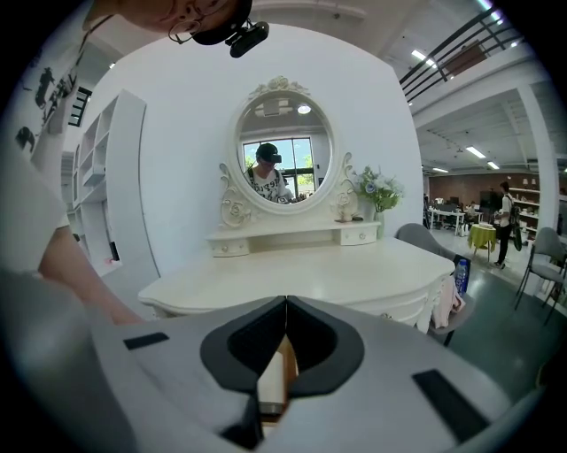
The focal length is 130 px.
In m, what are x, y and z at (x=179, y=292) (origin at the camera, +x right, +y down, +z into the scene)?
(-0.292, 0.175, 0.292)

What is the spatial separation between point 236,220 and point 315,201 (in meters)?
0.380

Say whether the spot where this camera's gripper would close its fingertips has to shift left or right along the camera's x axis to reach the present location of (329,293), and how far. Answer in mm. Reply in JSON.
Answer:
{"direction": "right", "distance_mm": 106}

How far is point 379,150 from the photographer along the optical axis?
54.9 centimetres

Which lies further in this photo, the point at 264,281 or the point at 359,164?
the point at 359,164

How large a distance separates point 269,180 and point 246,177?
11.0cm

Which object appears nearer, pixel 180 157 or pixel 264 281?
pixel 264 281

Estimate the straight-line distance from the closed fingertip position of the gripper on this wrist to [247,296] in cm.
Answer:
22.7

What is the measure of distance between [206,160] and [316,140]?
21.82 inches

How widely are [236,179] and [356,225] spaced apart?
555mm

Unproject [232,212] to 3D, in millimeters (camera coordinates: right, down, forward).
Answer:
(-246, -76, 598)

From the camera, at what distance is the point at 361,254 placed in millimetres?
446

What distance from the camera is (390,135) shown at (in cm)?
53.6

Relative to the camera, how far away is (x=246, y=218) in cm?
60.9

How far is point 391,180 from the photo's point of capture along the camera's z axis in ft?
1.526

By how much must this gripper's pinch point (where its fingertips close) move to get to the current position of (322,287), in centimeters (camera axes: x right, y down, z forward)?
(9.8, 8.9, 19.5)

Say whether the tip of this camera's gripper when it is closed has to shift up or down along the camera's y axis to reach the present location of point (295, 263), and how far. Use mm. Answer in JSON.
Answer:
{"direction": "down", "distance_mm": 62}

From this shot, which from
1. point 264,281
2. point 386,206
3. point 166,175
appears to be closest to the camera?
point 264,281

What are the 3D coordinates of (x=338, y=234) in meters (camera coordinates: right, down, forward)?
(0.228, 0.025, 0.547)

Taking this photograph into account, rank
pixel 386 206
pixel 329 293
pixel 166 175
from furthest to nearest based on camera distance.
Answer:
pixel 166 175, pixel 386 206, pixel 329 293

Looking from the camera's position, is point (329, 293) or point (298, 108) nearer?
point (329, 293)

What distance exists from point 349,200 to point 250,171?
1.606ft

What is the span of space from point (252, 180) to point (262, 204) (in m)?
0.133

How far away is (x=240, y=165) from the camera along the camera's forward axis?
57.9cm

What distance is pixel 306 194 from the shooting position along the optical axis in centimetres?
62.6

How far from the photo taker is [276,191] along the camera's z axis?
0.618m

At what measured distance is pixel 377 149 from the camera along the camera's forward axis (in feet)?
1.799
